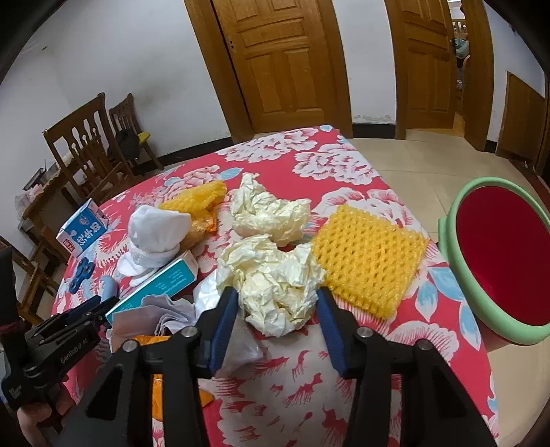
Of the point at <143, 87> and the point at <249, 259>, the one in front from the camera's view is the point at <249, 259>.
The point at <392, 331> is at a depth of 4.5 in.
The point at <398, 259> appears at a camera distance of 5.1 in.
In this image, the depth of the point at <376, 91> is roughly 43.2 in.
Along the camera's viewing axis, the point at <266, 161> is 11.6 in out.
